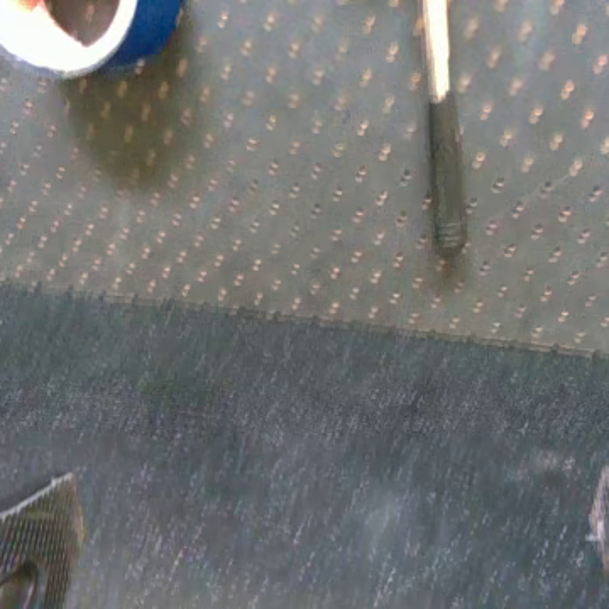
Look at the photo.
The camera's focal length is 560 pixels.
Looking at the image, is the tape roll situated on the gripper's left or right?
left
how far till the fingertips are even with the tape roll
I need it in inches.
9.2
Given the wrist camera frame, should the end effector be moved up or down to point directly at the tape roll?
up
